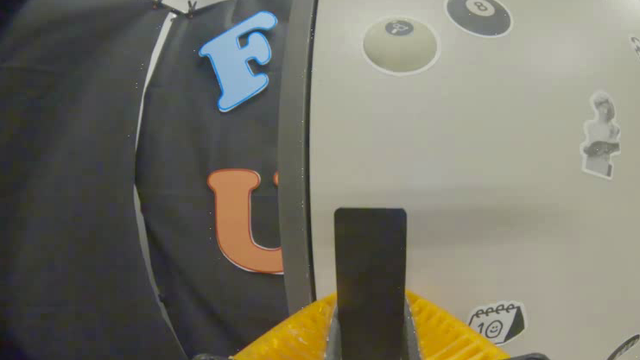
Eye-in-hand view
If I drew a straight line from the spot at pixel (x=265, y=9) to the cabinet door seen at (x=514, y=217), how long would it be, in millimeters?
Estimated: 1068 millimeters.
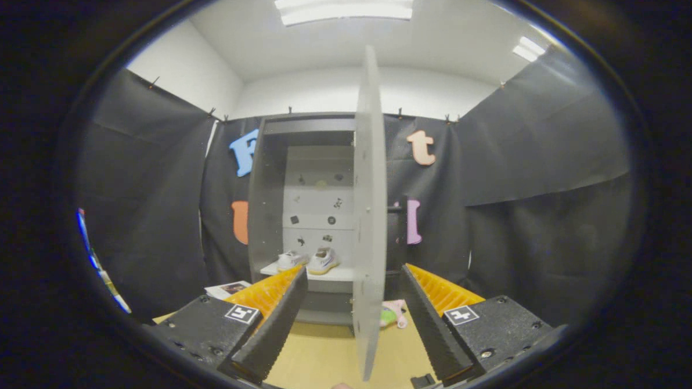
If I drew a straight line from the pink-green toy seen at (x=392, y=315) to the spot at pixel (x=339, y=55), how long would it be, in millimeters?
Estimated: 2482 millimeters.
